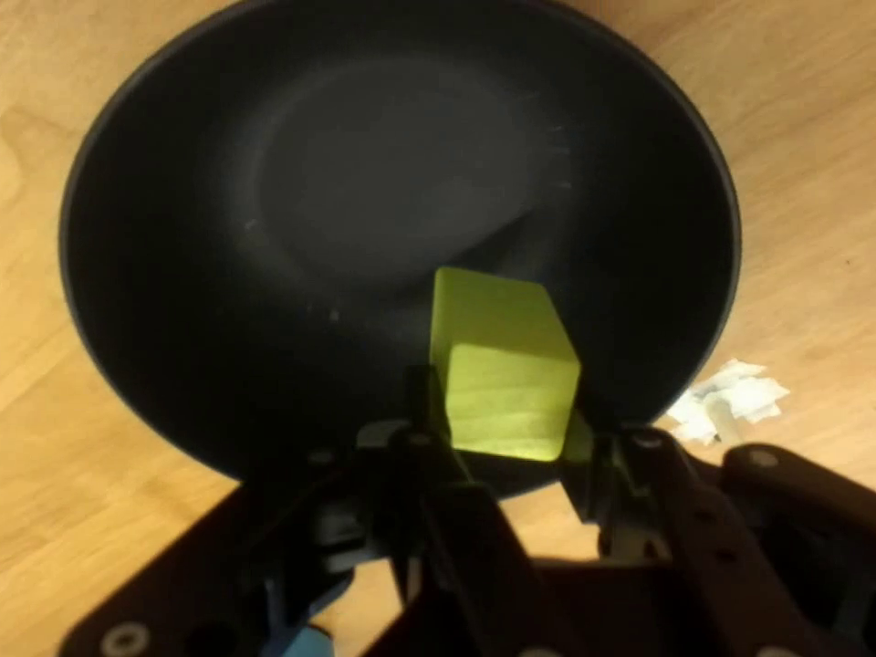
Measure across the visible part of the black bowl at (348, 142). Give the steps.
Actual size ≈ 15.7 cm
Edges: (62, 264), (726, 171)
Apparent size = √((726 − 62)² + (264 − 171)²) = 670 px
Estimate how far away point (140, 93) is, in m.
0.141
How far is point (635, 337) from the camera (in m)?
0.204
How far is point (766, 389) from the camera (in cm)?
28.1
